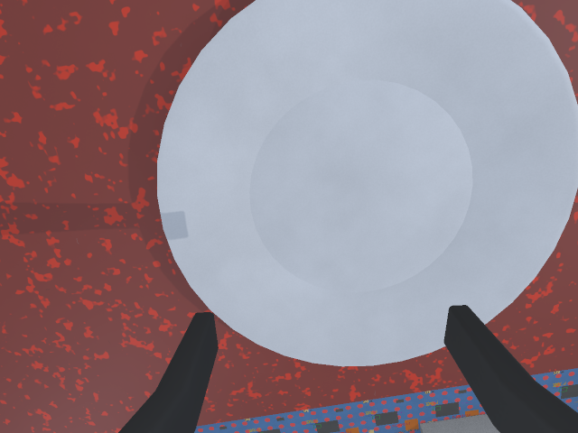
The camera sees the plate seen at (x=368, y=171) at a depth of 20 cm.
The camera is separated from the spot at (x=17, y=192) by 21 cm.
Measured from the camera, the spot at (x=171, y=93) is 19 cm away.
